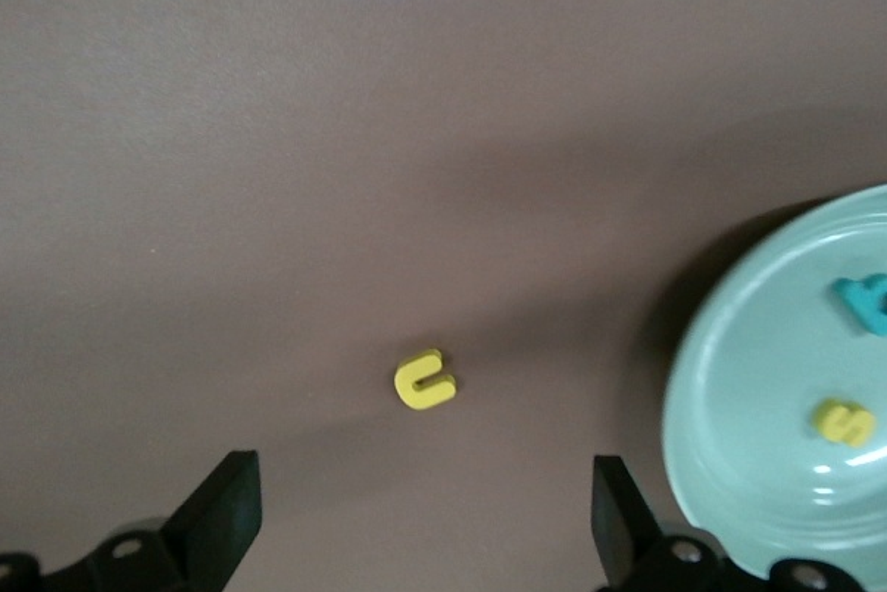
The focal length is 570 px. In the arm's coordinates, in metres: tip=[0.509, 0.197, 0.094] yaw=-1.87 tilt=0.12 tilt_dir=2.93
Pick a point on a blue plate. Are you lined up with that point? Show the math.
Blue plate: at (774, 346)
Going straight down, the gripper lands at: (439, 341)
Offset right in the image: about 0.153 m
Offset up in the image: about -0.004 m
Image right, in the arm's axes = (cos(yaw), sin(yaw)) = (cos(-1.87), sin(-1.87)) = (-0.295, -0.956)
Image up, in the arm's axes = (-sin(yaw), cos(yaw)) = (0.956, -0.295)
Move = offset right * image right + offset up * image up = 0.153 * (-0.295, -0.956) + (-0.004) * (0.956, -0.295) = (-0.049, -0.145) m
Target = tip + move = (0.509, 0.197) + (-0.049, -0.145) = (0.460, 0.052) m
Length of the move = sqrt((-0.049)^2 + (-0.145)^2) = 0.153 m
Lined up (within 0.02 m)? 0.153 >= 0.02, so no
